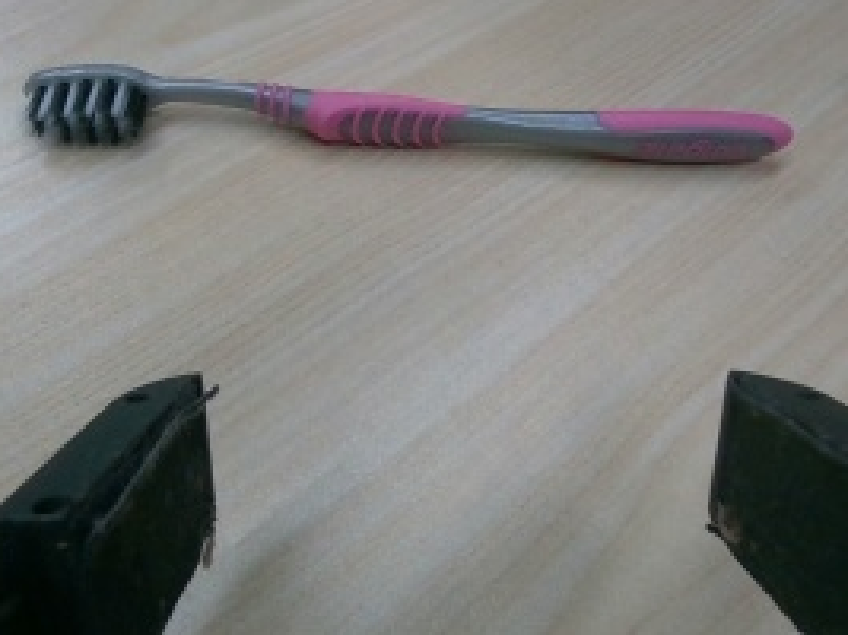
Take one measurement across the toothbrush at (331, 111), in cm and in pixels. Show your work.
Physical size ≈ 18.3 cm
Opposite edges: (29, 100), (788, 128)
Size in pixels = √((788 - 29)² + (128 - 100)²) = 760 px
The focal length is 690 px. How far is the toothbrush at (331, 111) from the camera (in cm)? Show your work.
Distance from the camera = focal length × physical size / size in pixels = 690 × 18.3 / 760 = 16.6 cm
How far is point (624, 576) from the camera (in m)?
0.12
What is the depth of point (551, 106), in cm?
18.2
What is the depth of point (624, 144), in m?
0.17
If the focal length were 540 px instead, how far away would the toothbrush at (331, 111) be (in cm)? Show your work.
Distance from the camera = focal length × physical size / size in pixels = 540 × 18.3 / 760 = 13.0 cm
